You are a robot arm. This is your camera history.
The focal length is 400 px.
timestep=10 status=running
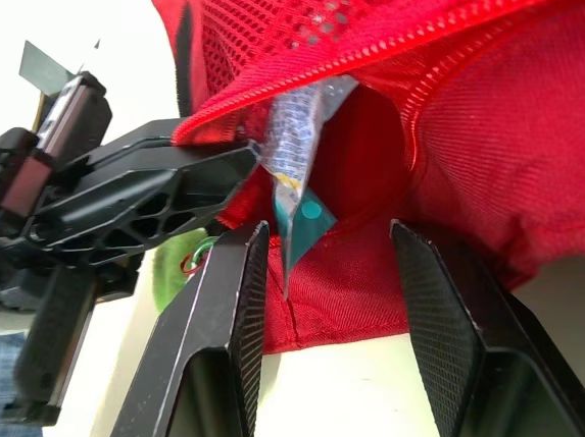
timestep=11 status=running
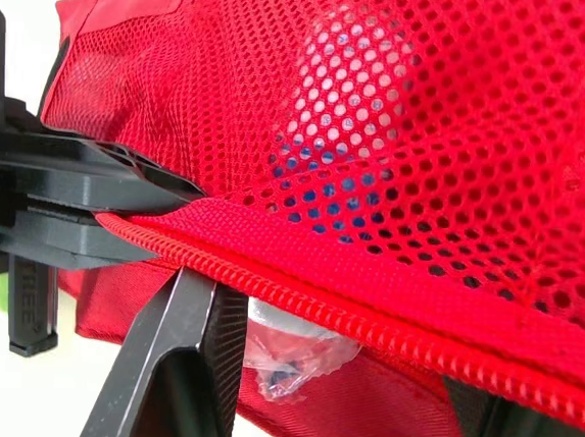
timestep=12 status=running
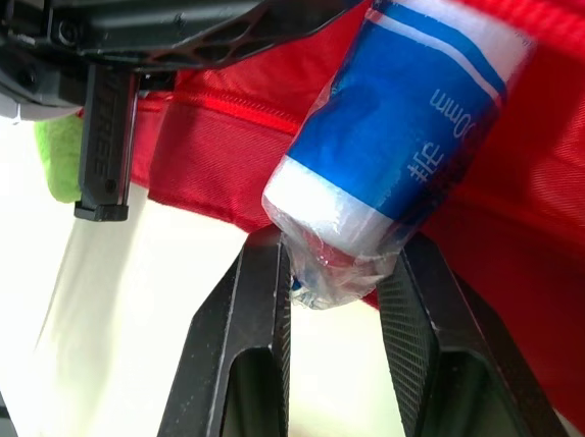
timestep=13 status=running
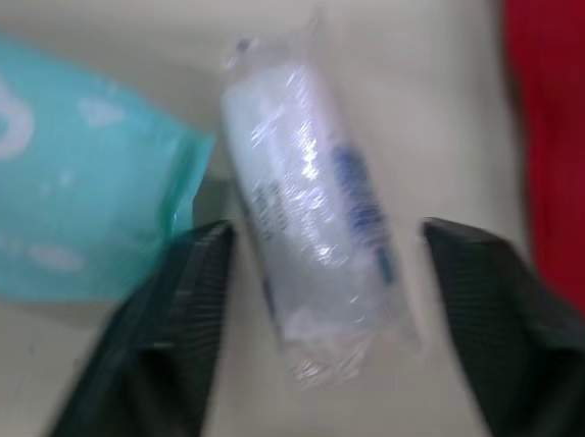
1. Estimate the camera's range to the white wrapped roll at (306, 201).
Depth: 9.3 centimeters.
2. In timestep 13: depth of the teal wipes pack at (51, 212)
The teal wipes pack at (51, 212) sits about 8.0 centimeters away.
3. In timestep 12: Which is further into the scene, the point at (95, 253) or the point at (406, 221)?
That would be the point at (95, 253).
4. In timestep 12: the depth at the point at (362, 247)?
I'd estimate 6.9 centimeters.
